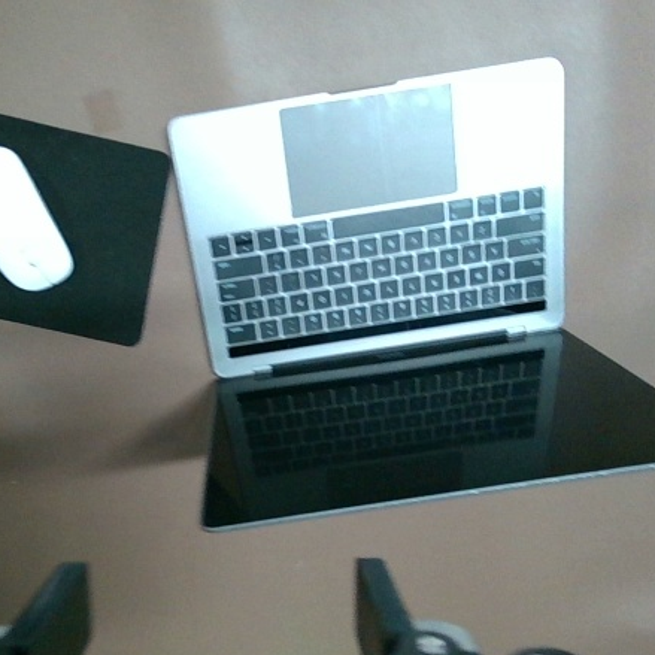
Query: up or down in the image to move the gripper toward the laptop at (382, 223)?
Result: up
Query: To line up with the laptop, should the gripper head left or head right?
Result: right
